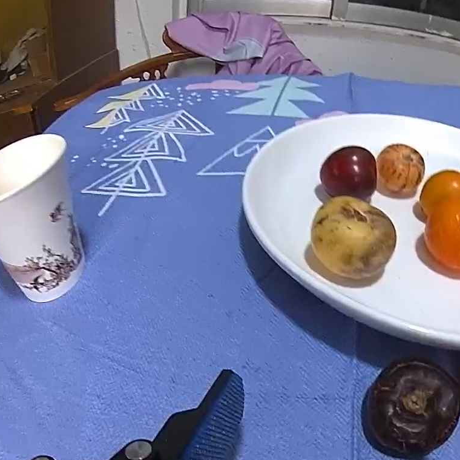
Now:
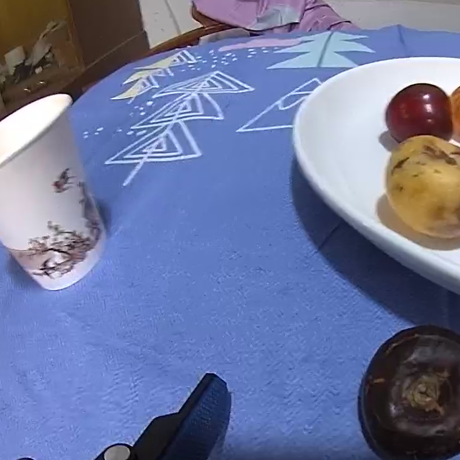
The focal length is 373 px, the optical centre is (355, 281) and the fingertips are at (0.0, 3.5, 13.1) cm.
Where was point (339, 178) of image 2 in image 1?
[275, 226]
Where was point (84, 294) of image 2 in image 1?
[66, 307]
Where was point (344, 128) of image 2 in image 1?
[285, 181]
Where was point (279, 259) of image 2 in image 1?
[226, 289]
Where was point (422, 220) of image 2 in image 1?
[337, 264]
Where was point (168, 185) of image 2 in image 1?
[137, 219]
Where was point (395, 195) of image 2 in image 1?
[317, 244]
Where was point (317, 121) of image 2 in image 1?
[263, 175]
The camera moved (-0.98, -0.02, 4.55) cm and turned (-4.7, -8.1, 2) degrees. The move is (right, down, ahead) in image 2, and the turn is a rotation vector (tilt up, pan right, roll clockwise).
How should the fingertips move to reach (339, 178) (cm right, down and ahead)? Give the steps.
In image 1: (275, 226)
Lens distortion: too large to triangulate
Depth ≈ 16.9 cm
Right of the camera ≈ -0.8 cm
Down from the camera ≈ -4.8 cm
From the fingertips = (right, down, depth) - fingertips = (-0.8, -4.8, 16.9) - (0.0, 3.5, 13.1) = (-0.8, -8.3, 3.8) cm
Between the fingers? no
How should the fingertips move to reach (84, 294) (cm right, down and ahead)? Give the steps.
In image 1: (66, 307)
Lens distortion: too large to triangulate
Depth ≈ 14.9 cm
Right of the camera ≈ -13.4 cm
Down from the camera ≈ 0.7 cm
From the fingertips = (right, down, depth) - fingertips = (-13.4, 0.7, 14.9) - (0.0, 3.5, 13.1) = (-13.4, -2.8, 1.8) cm
Between the fingers? no
